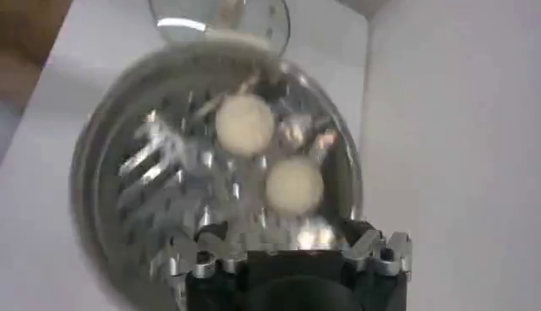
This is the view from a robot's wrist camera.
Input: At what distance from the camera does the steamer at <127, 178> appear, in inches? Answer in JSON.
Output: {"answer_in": 11.6}
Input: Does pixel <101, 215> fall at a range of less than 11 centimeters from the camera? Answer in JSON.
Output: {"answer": false}
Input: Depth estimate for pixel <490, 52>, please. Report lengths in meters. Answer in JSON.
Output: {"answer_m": 0.397}
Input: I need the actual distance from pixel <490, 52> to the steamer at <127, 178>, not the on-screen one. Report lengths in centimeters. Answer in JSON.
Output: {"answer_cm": 51.7}
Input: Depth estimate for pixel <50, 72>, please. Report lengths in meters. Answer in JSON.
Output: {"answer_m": 0.425}
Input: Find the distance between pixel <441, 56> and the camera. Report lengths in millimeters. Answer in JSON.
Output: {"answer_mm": 480}
